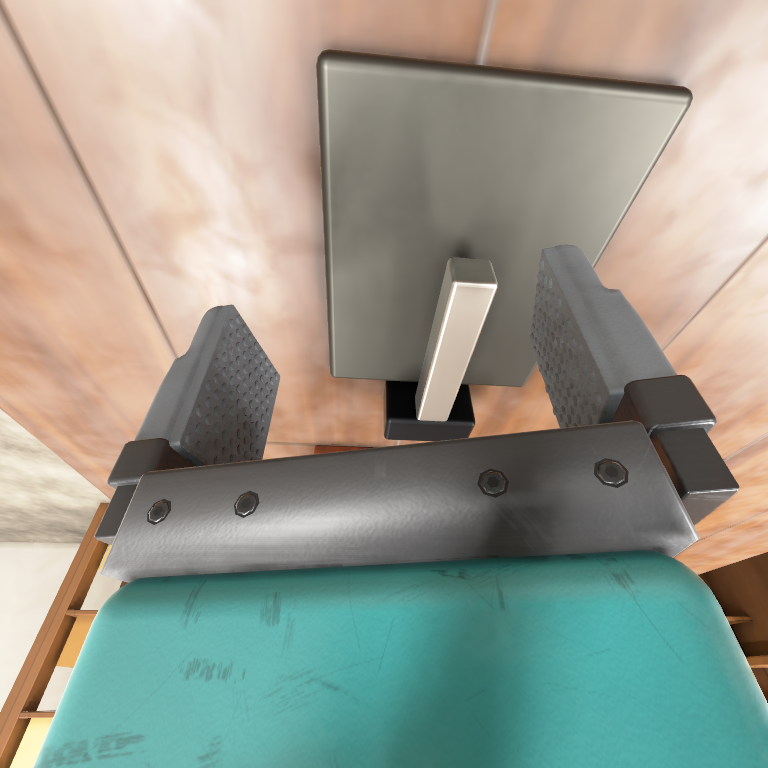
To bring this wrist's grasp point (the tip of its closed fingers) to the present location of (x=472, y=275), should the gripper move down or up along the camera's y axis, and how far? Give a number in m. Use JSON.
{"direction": "up", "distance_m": 0.021}

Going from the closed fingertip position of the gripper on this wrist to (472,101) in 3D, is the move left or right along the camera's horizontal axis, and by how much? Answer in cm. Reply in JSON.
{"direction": "right", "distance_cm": 2.6}

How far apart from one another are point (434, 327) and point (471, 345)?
0.75 inches

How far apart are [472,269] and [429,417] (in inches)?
3.57

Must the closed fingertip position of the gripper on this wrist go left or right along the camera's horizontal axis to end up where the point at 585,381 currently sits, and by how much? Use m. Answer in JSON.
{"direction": "right", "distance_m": 0.045}

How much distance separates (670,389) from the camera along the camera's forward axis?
0.232 feet

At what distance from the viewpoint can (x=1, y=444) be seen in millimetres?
1993

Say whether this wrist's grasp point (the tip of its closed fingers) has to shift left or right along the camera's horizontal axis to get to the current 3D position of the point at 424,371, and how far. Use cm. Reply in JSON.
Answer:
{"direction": "right", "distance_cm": 1.9}

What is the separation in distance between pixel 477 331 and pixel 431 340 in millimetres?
25

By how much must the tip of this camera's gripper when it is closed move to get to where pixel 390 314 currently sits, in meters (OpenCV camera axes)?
(0.001, -0.013, 0.057)

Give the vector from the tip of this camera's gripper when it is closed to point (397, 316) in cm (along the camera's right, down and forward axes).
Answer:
(0.5, -1.3, 5.8)

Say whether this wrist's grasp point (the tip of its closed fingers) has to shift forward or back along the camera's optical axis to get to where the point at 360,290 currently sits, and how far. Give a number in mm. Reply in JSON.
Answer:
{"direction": "forward", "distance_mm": 46}

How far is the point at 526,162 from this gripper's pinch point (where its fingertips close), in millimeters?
75

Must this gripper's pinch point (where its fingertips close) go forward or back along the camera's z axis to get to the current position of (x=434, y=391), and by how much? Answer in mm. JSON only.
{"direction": "forward", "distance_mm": 64}

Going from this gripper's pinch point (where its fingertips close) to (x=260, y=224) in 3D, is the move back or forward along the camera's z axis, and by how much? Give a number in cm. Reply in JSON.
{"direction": "forward", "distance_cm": 2.9}

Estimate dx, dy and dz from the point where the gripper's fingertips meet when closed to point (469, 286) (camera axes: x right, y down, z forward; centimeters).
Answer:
(3.1, -1.6, 1.4)

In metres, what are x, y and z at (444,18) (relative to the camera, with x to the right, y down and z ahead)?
(0.018, -0.106, 0.110)

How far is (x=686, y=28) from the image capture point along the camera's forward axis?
4.42 inches

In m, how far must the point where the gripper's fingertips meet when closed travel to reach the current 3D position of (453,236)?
0.054

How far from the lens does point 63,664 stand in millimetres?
2096
